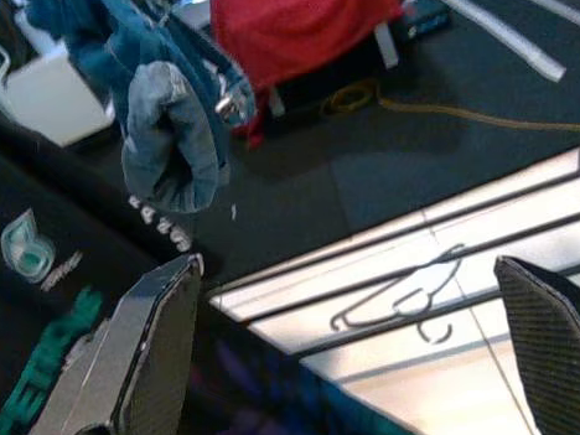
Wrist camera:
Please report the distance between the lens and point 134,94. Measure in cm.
51.4 centimeters.
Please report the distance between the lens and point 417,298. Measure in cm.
98.0 centimeters.
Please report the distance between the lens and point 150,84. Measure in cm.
51.3 centimeters.
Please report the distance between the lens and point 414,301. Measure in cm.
97.9 centimeters.
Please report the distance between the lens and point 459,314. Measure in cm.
91.6 centimeters.
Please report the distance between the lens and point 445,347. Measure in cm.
88.0 centimeters.
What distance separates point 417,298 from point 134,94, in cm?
68.2 centimeters.
